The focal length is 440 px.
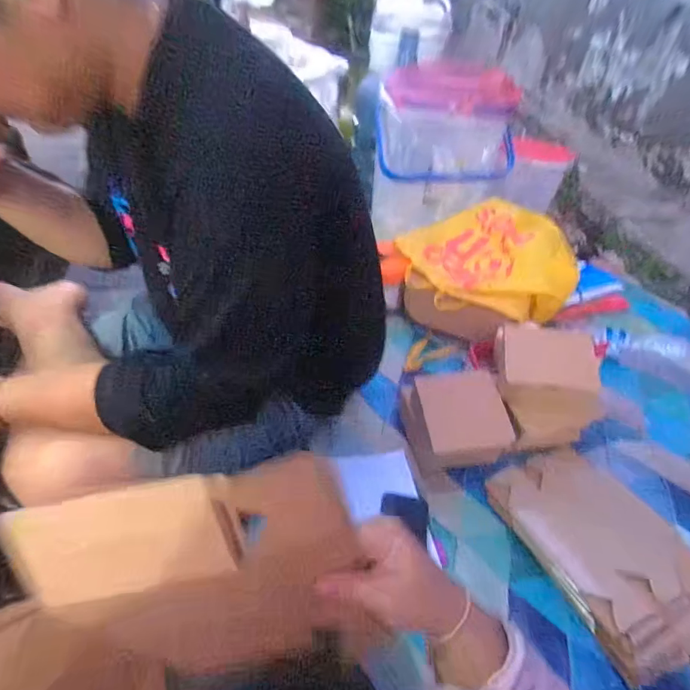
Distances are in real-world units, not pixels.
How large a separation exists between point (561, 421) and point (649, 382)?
24.5 cm

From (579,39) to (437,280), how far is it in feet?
4.71

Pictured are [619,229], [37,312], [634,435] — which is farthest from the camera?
[619,229]

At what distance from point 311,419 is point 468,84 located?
0.82 m

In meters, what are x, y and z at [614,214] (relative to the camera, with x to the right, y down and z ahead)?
(0.839, -0.404, 1.370)

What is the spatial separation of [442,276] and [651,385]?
1.533 ft

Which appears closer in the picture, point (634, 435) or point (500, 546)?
point (500, 546)

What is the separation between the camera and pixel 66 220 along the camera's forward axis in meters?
0.64

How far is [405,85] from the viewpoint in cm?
100.8

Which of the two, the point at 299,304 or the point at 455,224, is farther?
the point at 455,224

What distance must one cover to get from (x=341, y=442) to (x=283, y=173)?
1.411ft

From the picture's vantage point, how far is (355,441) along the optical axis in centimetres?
76.9

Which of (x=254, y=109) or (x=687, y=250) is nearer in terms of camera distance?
(x=254, y=109)

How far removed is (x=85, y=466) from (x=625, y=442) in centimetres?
94.2

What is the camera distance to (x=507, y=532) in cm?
71.2

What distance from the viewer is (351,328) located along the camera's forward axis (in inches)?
28.34

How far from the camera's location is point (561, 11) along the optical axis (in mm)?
1743

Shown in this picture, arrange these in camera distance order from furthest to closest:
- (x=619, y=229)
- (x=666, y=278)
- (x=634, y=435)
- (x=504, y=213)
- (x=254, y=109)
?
(x=619, y=229), (x=666, y=278), (x=504, y=213), (x=634, y=435), (x=254, y=109)

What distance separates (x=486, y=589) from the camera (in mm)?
669

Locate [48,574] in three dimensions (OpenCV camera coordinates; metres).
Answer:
(-0.163, 0.127, 0.248)

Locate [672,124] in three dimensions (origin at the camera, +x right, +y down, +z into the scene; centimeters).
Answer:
(101.2, -68.1, 135.4)

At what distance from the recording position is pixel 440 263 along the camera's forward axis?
39.65 inches

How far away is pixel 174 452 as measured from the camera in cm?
54.2
